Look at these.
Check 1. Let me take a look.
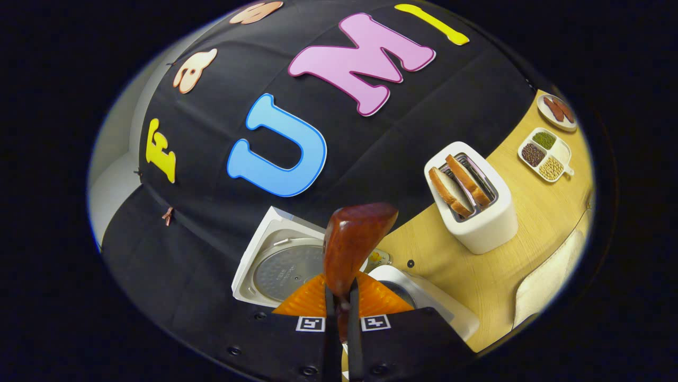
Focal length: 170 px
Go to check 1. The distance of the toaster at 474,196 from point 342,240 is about two hundred thirty-seven millimetres.
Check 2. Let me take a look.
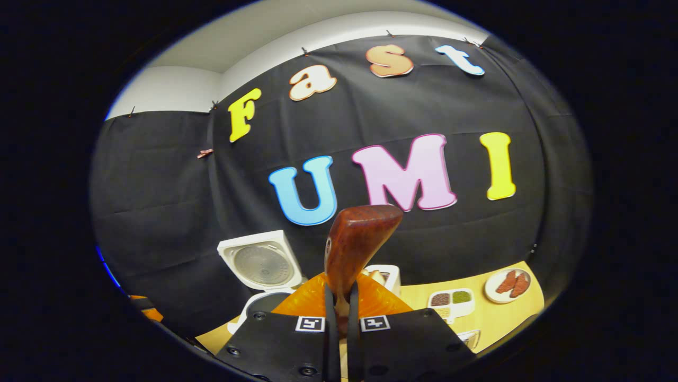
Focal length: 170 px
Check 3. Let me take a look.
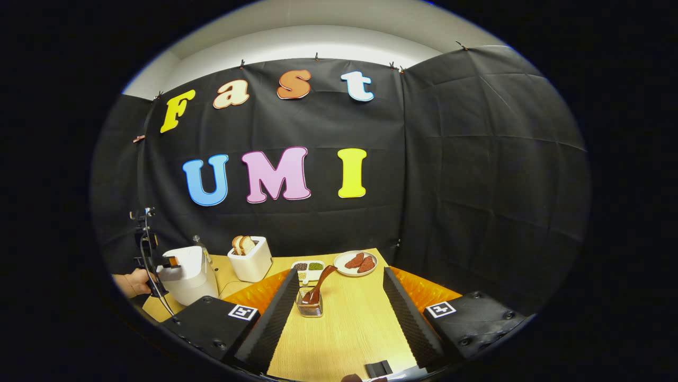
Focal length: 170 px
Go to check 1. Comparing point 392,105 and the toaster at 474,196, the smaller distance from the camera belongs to the toaster at 474,196.
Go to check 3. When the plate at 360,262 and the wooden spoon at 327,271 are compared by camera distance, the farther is the plate.
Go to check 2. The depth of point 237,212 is seven hundred seventy-one millimetres.
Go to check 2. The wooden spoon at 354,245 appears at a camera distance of seventy-five millimetres.
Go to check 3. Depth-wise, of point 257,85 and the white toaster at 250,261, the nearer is the white toaster at 250,261.
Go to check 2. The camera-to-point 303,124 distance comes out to seven hundred seven millimetres.
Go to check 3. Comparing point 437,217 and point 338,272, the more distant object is point 437,217.
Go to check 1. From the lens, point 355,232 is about seventy-two millimetres away.
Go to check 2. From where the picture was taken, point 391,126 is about five hundred eighty-two millimetres away.
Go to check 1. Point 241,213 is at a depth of five hundred fifty millimetres.
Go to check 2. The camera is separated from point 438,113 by five hundred seven millimetres.
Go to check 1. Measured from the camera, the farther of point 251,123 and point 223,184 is point 223,184.
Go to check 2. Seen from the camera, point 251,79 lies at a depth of seven hundred eighteen millimetres.
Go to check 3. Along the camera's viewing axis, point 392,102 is nine hundred thirty millimetres out.
